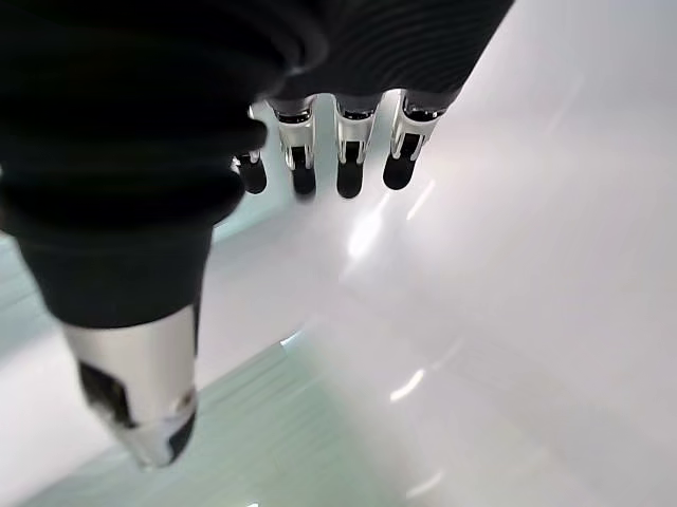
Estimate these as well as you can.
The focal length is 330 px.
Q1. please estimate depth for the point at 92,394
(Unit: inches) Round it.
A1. 3

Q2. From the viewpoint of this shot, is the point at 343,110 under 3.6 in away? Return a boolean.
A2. false

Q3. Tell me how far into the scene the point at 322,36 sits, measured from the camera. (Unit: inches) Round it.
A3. 3

